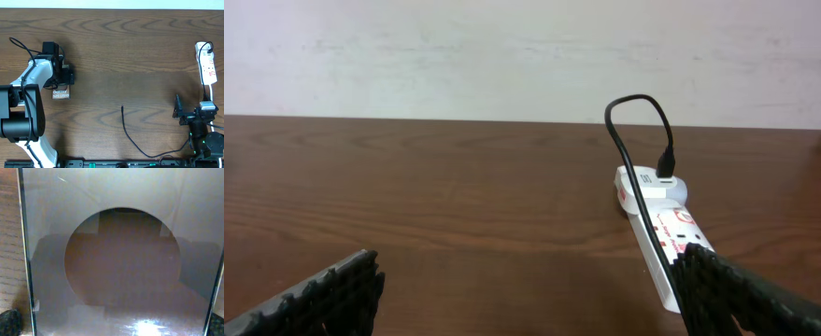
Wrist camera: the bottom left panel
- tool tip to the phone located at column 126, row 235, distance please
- Close to 46 millimetres.
